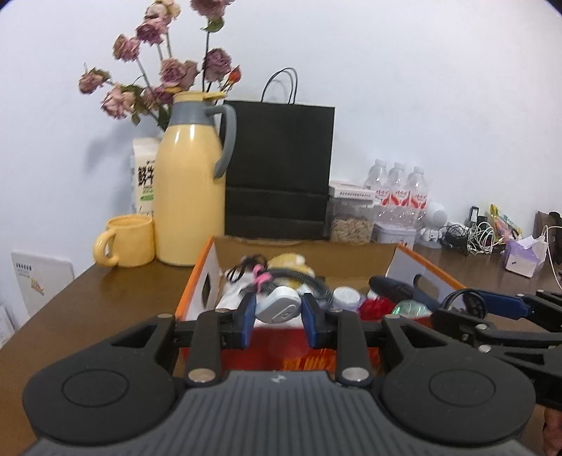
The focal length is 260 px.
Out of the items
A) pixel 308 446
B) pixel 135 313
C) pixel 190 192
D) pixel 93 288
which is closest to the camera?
pixel 308 446

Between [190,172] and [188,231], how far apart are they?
3.98 inches

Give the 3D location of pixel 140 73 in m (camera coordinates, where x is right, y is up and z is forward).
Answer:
(-0.389, 0.450, 0.559)

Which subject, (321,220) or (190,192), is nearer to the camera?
(190,192)

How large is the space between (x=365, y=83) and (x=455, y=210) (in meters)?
0.501

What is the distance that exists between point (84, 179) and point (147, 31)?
0.518 metres

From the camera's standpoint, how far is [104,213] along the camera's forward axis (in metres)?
0.668

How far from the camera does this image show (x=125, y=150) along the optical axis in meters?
0.623

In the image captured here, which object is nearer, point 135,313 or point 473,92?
point 135,313

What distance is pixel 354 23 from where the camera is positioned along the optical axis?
1.806 feet

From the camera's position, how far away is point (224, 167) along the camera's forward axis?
0.421 metres

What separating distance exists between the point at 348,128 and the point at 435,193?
34.4cm

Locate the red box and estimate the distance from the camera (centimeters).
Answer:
(197, 277), 27.2 centimeters

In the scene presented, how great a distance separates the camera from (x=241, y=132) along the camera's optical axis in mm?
544

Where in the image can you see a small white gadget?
[279, 310]

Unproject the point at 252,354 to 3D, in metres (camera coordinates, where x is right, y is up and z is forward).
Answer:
(-0.022, -0.099, 0.200)

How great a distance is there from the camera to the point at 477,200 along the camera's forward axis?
0.722m

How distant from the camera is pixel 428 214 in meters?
0.671

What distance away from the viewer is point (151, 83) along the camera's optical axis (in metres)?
0.569
